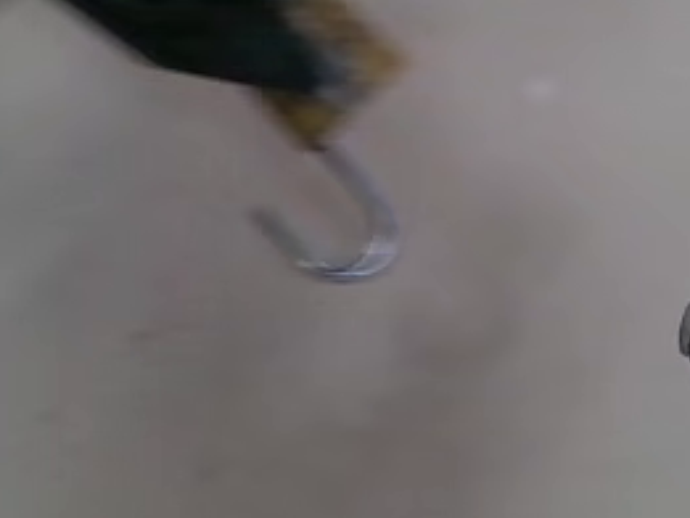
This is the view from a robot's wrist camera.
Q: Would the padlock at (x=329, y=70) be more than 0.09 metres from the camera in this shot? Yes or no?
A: yes
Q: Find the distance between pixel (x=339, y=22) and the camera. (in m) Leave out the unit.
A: 0.177
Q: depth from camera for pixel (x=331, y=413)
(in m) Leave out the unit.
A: 0.187
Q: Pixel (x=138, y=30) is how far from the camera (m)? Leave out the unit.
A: 0.170
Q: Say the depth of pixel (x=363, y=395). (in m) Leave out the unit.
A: 0.190
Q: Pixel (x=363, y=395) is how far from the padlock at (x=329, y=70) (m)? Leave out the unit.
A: 0.059
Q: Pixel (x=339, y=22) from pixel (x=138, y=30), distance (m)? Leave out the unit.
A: 0.034
